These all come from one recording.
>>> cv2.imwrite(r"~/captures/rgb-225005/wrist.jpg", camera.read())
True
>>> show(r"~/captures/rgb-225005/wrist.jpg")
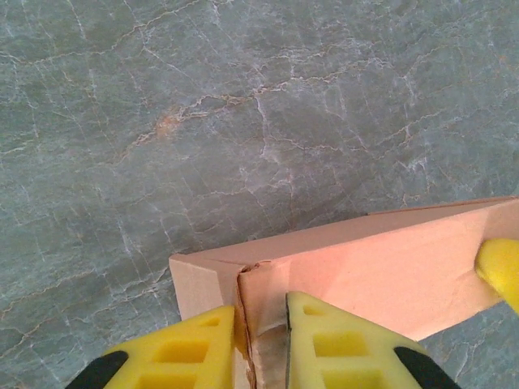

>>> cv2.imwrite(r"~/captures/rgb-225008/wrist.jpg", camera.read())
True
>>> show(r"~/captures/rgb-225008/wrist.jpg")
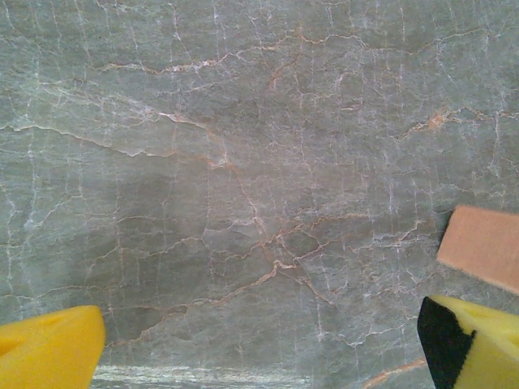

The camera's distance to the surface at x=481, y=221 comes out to 0.198 m.
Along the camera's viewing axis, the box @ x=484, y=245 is 0.192 m out.
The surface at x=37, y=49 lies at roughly 0.145 m from the camera.
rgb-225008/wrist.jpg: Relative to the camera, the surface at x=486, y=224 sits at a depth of 0.194 m.
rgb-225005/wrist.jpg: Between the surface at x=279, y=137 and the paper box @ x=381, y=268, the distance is 0.125 m.
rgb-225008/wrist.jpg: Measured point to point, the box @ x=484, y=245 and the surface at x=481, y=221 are 0.015 m apart.
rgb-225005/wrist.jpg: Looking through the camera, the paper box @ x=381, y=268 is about 0.109 m away.
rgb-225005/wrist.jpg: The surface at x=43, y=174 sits 0.154 m from the camera.
